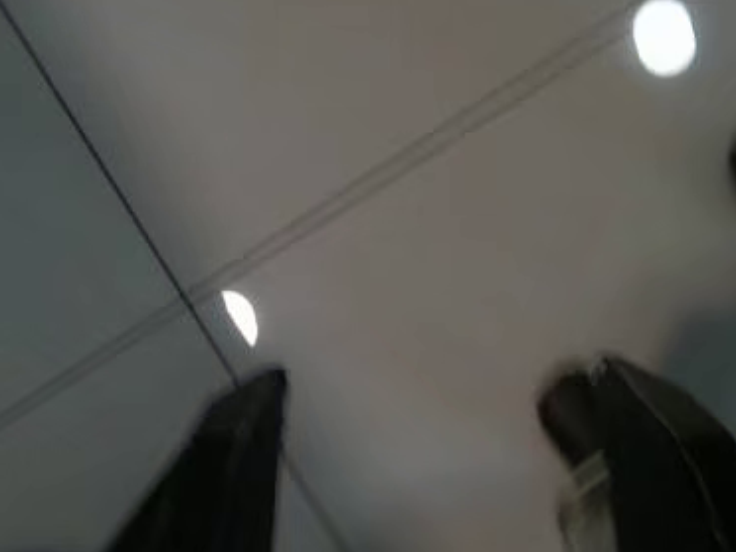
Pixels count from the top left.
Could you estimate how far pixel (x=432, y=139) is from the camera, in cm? About 71.1cm from the camera.
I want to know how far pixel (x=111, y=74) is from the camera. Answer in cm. I'd say 80.2cm.
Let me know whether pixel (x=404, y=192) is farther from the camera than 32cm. Yes.
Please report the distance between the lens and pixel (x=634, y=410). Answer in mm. About 94mm.
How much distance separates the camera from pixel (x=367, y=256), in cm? Looks like 72.6cm.
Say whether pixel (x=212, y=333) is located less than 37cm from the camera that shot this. No.
